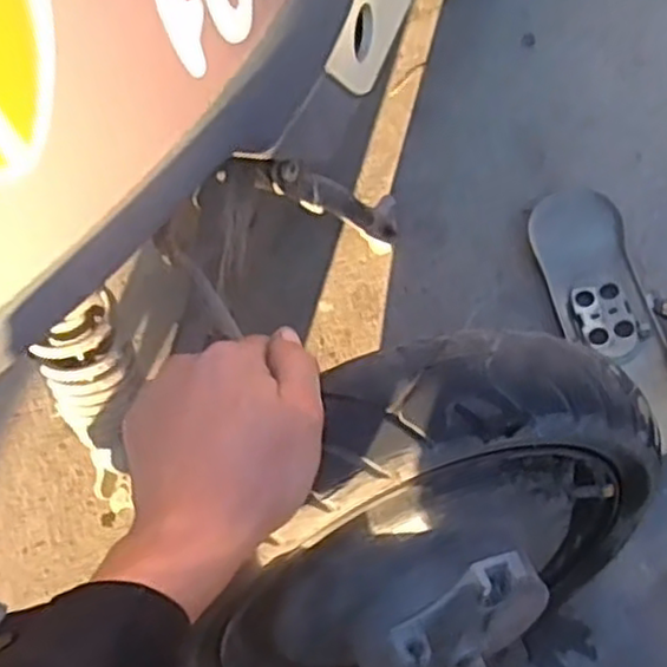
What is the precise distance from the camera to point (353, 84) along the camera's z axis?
2.008 ft

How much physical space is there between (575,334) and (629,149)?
0.741 feet

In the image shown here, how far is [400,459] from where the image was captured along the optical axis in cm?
37.5

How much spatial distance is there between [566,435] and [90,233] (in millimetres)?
237

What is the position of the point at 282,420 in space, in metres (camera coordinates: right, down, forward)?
(-0.021, 0.039, 0.360)

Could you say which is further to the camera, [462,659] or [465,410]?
[462,659]

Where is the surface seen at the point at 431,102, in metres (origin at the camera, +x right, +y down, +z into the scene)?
(0.109, -0.242, 0.889)

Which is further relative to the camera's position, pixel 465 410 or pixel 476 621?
pixel 476 621

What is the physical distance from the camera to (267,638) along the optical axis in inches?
19.71

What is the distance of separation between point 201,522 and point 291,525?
54 mm

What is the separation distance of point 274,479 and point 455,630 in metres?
0.168

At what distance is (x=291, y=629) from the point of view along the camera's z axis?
0.471 meters

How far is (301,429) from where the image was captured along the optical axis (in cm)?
36.3

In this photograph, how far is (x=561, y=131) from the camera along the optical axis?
0.843 meters

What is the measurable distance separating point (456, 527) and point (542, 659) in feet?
0.816

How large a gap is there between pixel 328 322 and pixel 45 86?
19.87 inches

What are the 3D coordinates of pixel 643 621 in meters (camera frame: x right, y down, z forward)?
(0.251, 0.233, 0.601)

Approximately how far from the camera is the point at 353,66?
60.5cm

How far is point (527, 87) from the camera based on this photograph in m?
0.873

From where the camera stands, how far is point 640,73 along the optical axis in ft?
2.784
